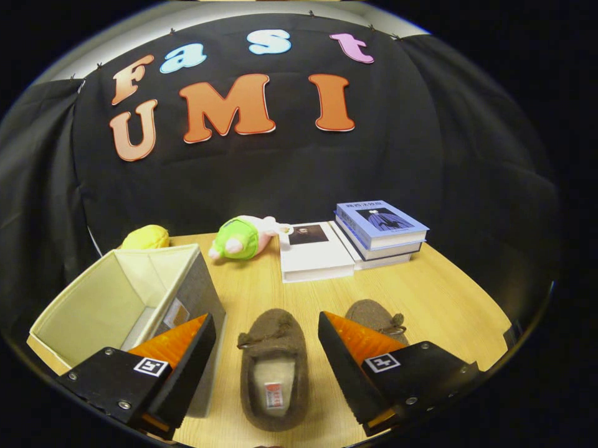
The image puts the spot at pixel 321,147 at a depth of 731 mm.
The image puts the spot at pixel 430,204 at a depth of 830 mm.
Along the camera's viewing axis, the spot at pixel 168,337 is 86 mm out.
